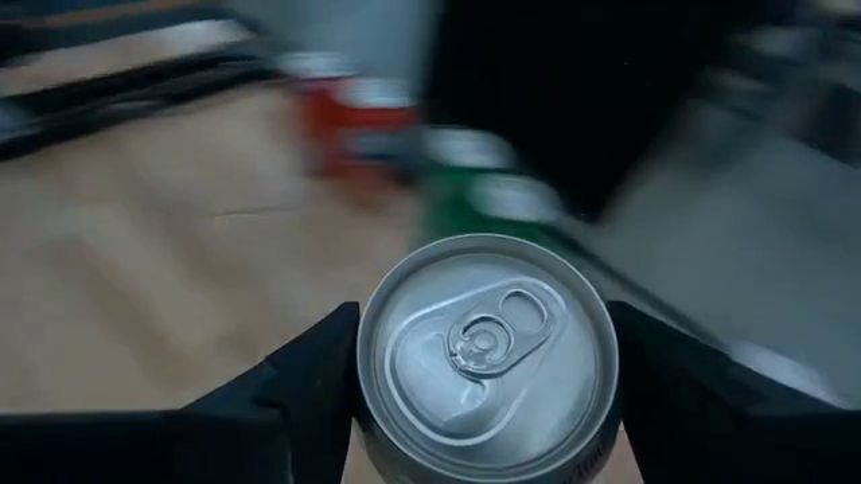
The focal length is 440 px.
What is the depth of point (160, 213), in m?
0.433
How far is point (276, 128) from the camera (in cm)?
55.2
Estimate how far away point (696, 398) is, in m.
0.068
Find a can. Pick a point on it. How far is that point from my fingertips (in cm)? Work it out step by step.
Where the fingertips would meet: at (475, 318), depth: about 10.9 cm
Can: at (489, 348), depth: about 9.1 cm
Ahead = object depth - fingertip depth = 9.1 - 10.9 = -1.8 cm
Right of the fingertips: about 0.1 cm
Down from the fingertips: about 0.3 cm
Total distance = sqrt(ahead^2 + right^2 + down^2) = sqrt((-1.8)^2 + 0.1^2 + 0.3^2) = 1.8 cm
